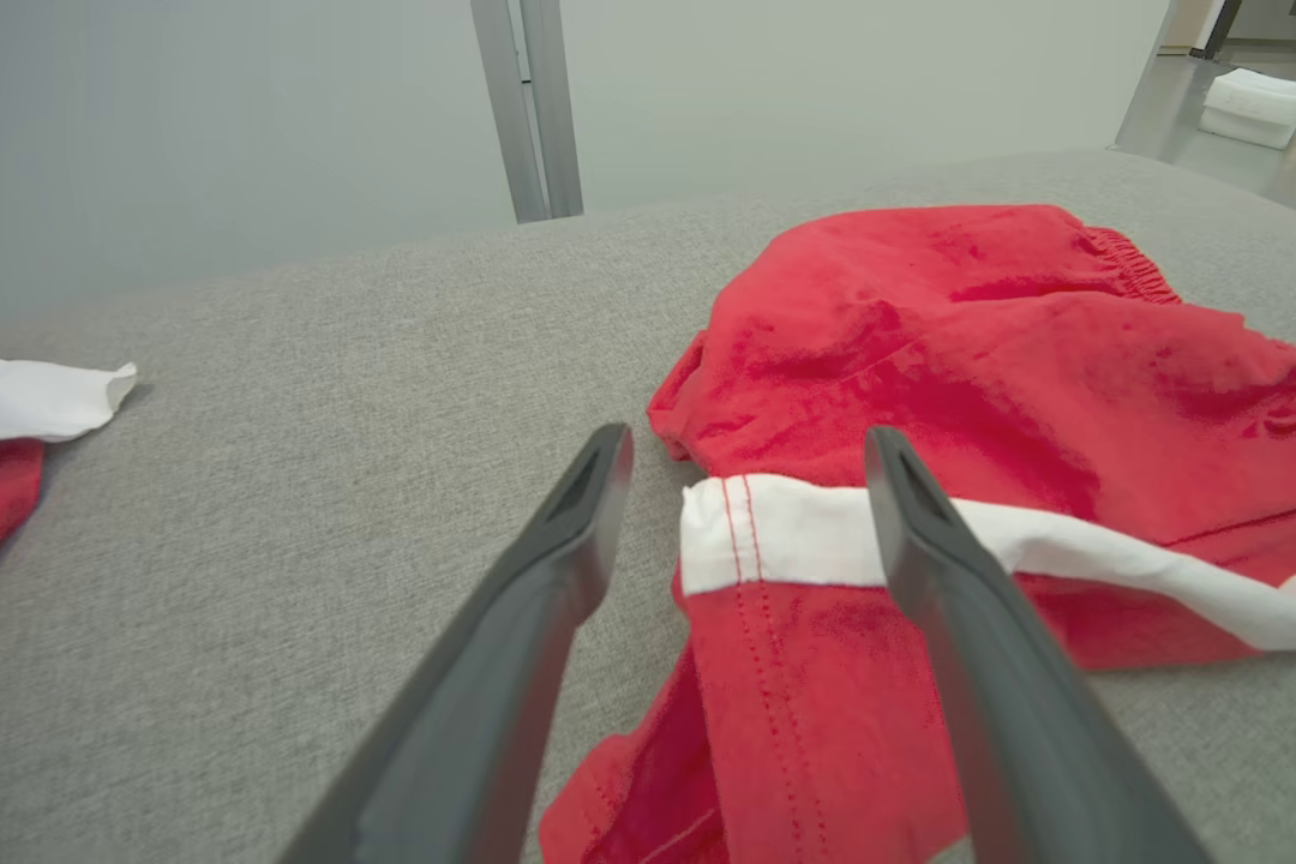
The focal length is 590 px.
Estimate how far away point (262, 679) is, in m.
0.146
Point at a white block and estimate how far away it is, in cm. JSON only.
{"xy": [1260, 107], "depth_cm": 200.9}
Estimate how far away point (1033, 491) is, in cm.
16.4
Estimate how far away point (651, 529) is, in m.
0.185
